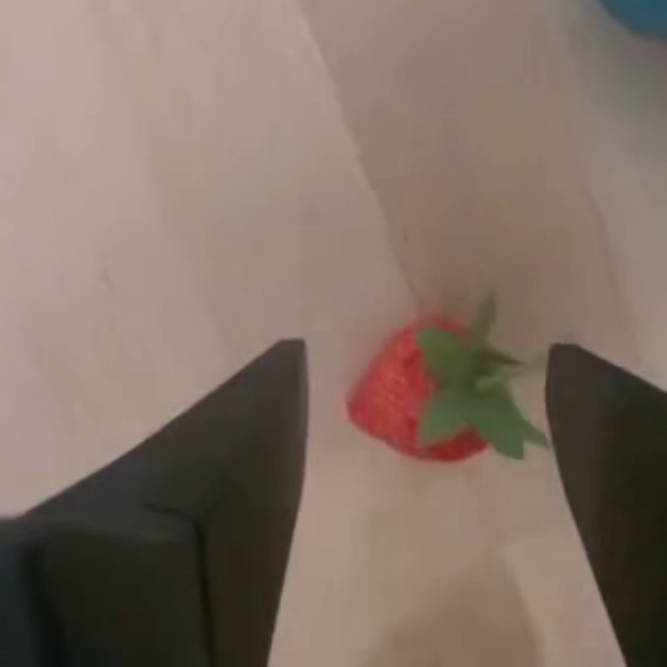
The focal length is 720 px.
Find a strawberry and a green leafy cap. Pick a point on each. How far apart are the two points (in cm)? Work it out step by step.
Strawberry: pixel (429, 403), depth ≈ 16.9 cm
Green leafy cap: pixel (473, 369), depth ≈ 17.2 cm
Difference across the image ≈ 1.3 cm
Depth difference = 17.2 - 16.9 = 0.3 cm
Distance = √(difference across the image² + depth difference²) = √(1.3² + 0.3²) = 1.3 cm
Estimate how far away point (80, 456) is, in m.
0.187
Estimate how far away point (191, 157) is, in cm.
17.3
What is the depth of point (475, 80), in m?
0.167
